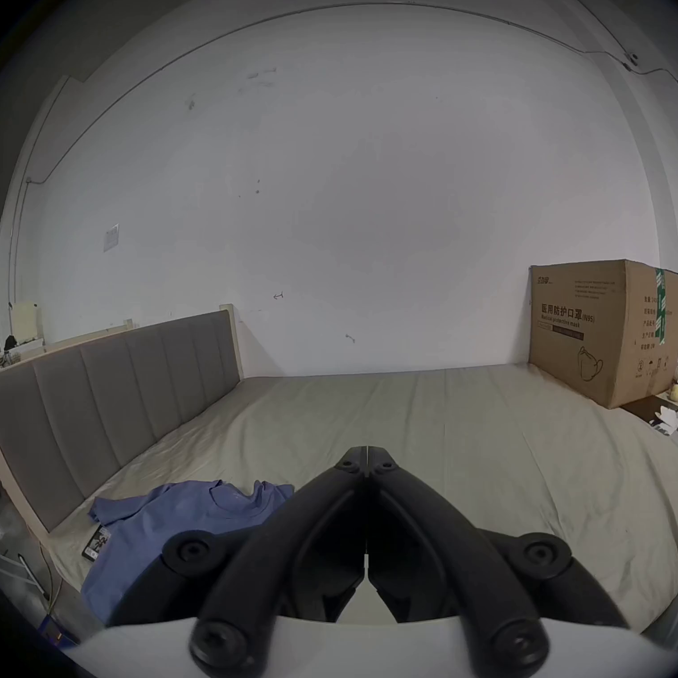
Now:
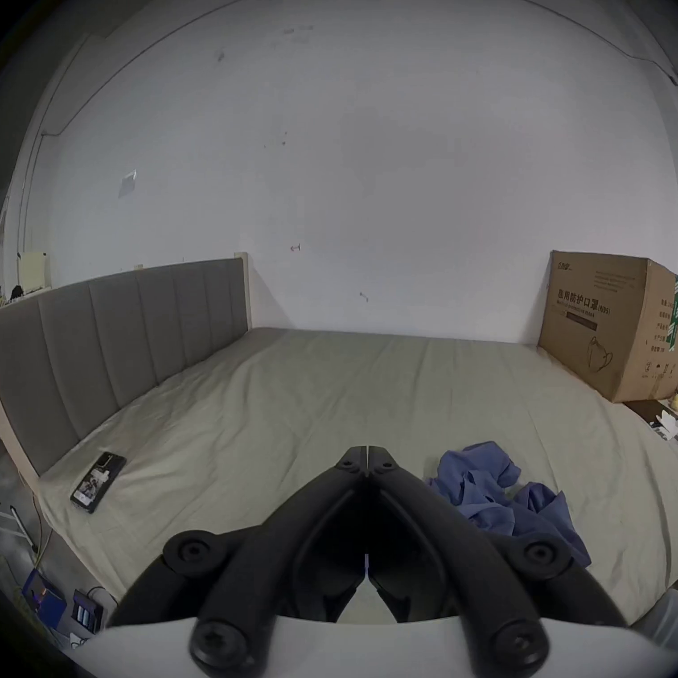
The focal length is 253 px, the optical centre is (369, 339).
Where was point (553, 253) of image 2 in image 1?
[532, 269]
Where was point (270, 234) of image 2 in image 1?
[253, 284]
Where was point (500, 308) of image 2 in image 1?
[486, 332]
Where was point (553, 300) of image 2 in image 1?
[537, 315]
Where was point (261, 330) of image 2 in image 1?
[253, 380]
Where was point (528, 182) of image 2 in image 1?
[499, 203]
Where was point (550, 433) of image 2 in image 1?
[546, 453]
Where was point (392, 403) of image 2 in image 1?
[385, 445]
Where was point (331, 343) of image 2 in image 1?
[322, 388]
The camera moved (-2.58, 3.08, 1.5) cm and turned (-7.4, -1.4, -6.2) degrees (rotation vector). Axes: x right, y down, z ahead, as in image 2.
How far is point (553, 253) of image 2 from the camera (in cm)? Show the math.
Match in image 1: (532, 269)
Lens distortion: too large to triangulate
Depth ≈ 99.6 cm
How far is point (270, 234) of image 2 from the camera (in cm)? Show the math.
Match in image 1: (253, 284)
Lens distortion: too large to triangulate
Depth ≈ 109.5 cm
